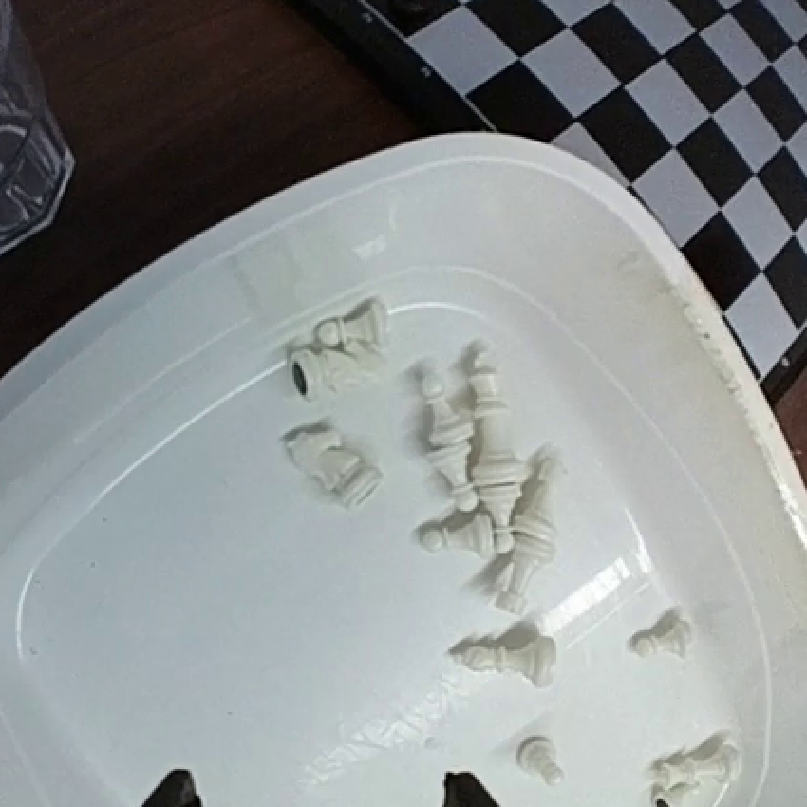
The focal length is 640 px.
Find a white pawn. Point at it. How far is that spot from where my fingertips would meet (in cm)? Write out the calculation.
Where the fingertips would meet: at (322, 803), depth ≈ 9.3 cm
White pawn: at (532, 525), depth ≈ 22.4 cm
Ahead = object depth − fingertip depth = 22.4 − 9.3 = 13.1 cm
Right of the fingertips ≈ 7.8 cm
Down from the fingertips ≈ -3.4 cm
Distance = √(ahead² + right² + down²) = √(13.1² + 7.8² + (-3.4)²) = 15.6 cm
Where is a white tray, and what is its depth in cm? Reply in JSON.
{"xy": [105, 595], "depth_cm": 22.1}
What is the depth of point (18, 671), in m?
0.220
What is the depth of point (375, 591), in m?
0.225
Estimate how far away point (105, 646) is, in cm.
22.2
